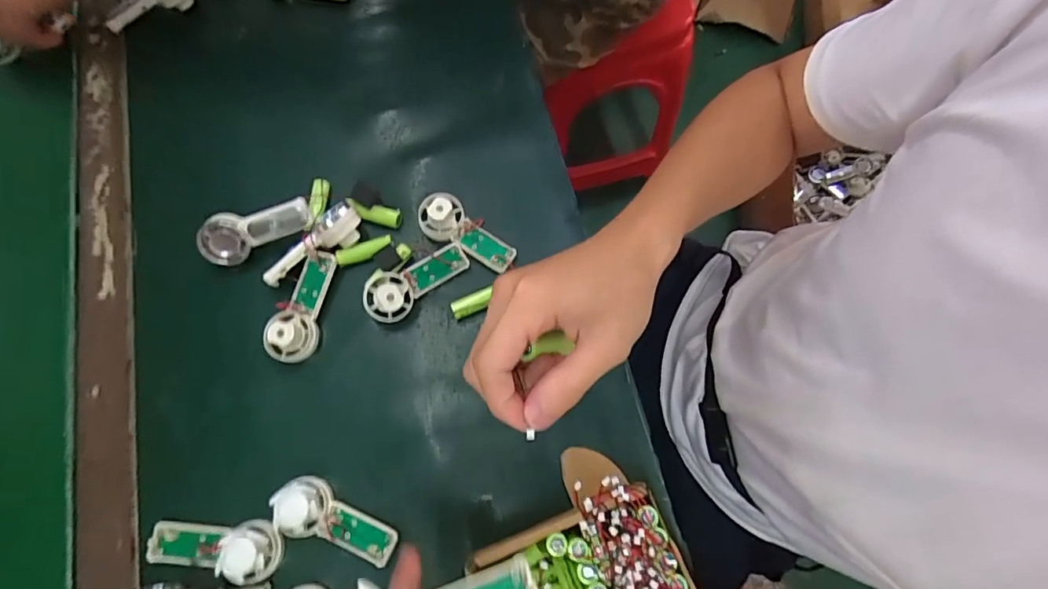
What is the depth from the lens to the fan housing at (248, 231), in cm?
43.8
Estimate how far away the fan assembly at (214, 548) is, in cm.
36.4
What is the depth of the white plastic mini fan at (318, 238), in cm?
43.0
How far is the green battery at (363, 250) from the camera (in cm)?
44.7
